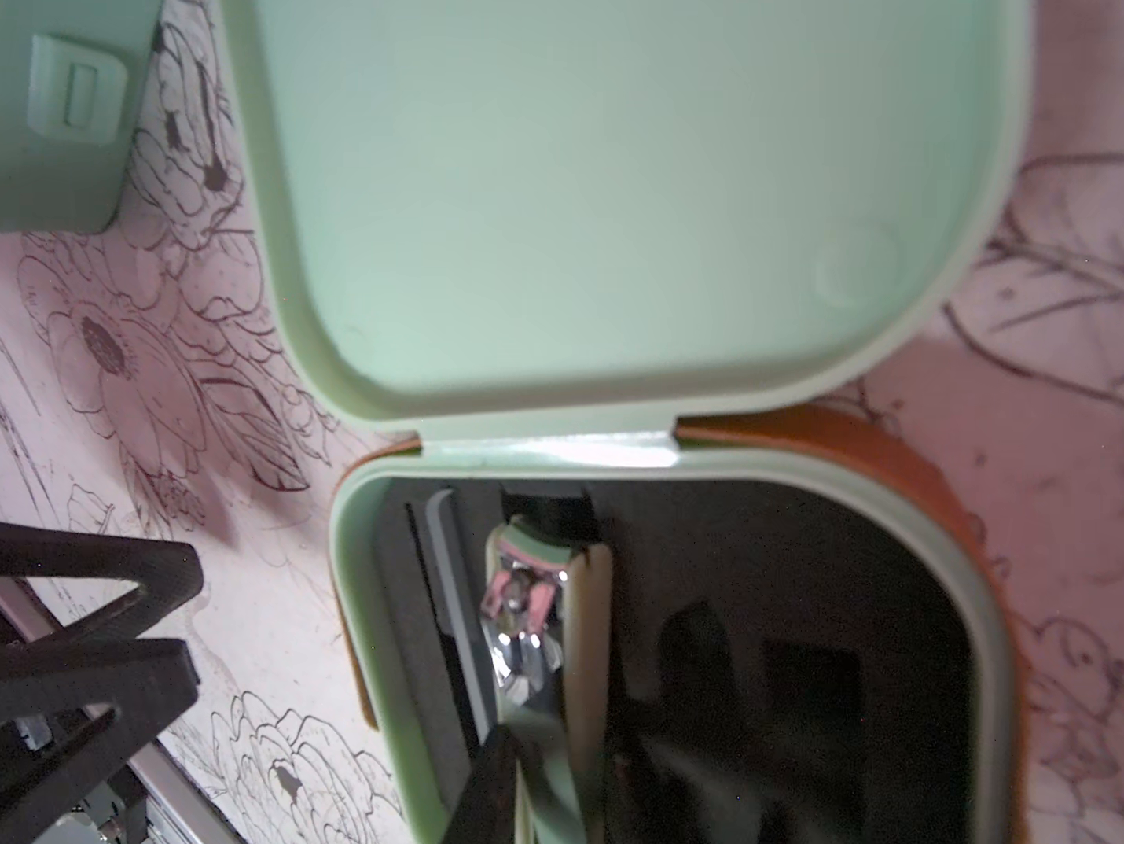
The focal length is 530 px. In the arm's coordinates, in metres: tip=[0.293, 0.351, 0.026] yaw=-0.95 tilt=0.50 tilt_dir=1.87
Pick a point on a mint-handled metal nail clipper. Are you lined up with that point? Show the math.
Mint-handled metal nail clipper: pixel (537, 636)
Spot straight below the gripper: (564, 754)
Gap right in the image ≈ -0.002 m
Gap up in the image ≈ 0.027 m
Image right, in the arm's axes = (cos(yaw), sin(yaw)) = (cos(-0.95), sin(-0.95)) = (0.582, -0.813)
Image up, in the arm's axes = (-sin(yaw), cos(yaw)) = (0.813, 0.582)
Move = gap right × image right + gap up × image up = -0.002 × (0.582, -0.813) + 0.027 × (0.813, 0.582) = (0.021, 0.017) m
Goal = tip + move = (0.293, 0.351) + (0.021, 0.017) = (0.314, 0.368) m
Distance to move = √(0.021² + 0.017²) = 0.027 m
Lined up (within 0.02 m)? 0.027 ≥ 0.02, so no
